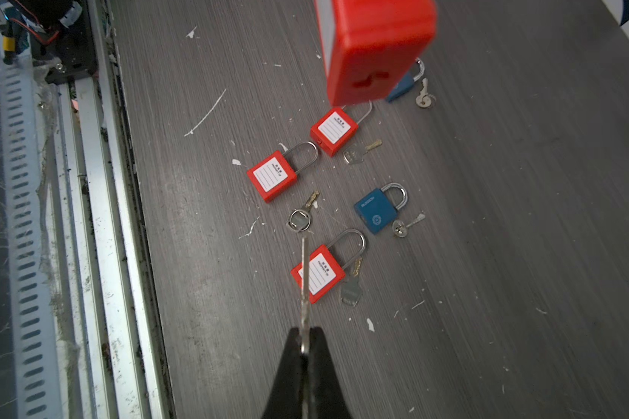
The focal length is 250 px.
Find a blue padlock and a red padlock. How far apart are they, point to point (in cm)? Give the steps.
Blue padlock: pixel (375, 208), depth: about 28.6 cm
Red padlock: pixel (272, 176), depth: about 28.7 cm
Offset across the image: about 12.1 cm
Depth offset = 28.7 - 28.6 = 0.1 cm
Distance = sqrt(offset across the image^2 + depth offset^2) = sqrt(12.1^2 + 0.1^2) = 12.1 cm
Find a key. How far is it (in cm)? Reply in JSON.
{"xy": [355, 153], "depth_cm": 31.5}
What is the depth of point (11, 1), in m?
0.29
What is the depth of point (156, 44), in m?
0.35
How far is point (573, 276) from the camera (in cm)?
28.9
